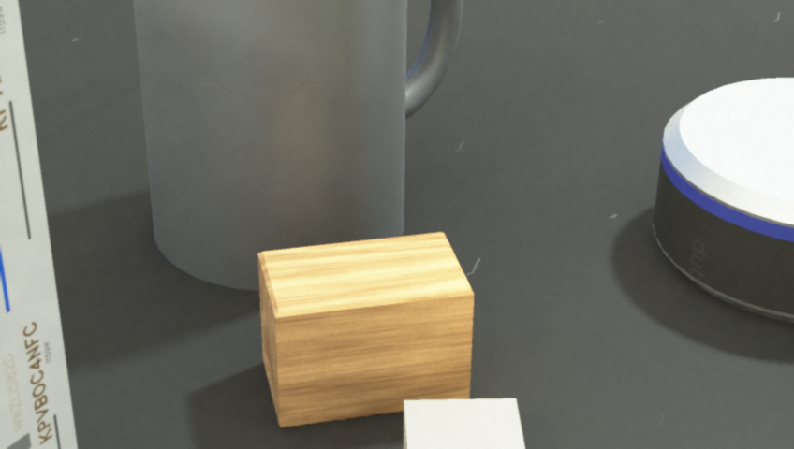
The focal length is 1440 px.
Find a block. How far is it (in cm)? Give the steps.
Pixel: (364, 327)
Edge pixels: (262, 340), (472, 317)
Size in the image = √((472 - 262)² + (340 - 317)²) = 211 px
True size ≈ 5.1 cm
Depth = focal length × true size / size in the image = 1440 × 5.1 / 211 = 34.8 cm
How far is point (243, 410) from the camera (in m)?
0.34
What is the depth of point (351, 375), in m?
0.33
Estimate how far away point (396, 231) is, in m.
0.40
